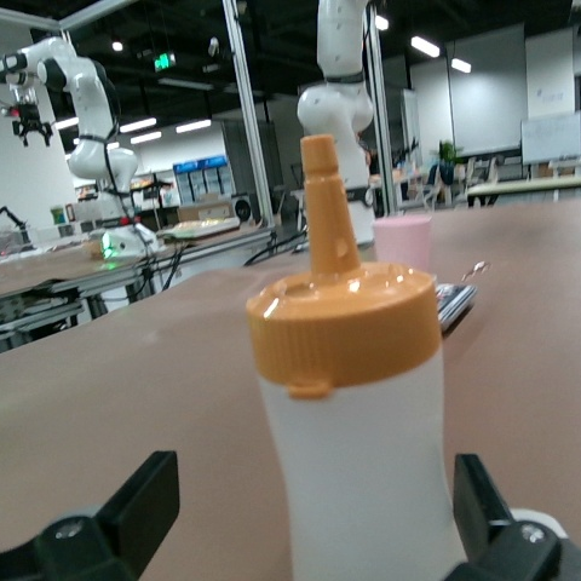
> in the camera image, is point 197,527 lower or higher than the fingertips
Lower
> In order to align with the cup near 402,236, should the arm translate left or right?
right
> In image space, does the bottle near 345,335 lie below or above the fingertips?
Above
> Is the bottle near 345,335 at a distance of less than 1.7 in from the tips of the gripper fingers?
No
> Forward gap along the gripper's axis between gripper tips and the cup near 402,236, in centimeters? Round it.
41
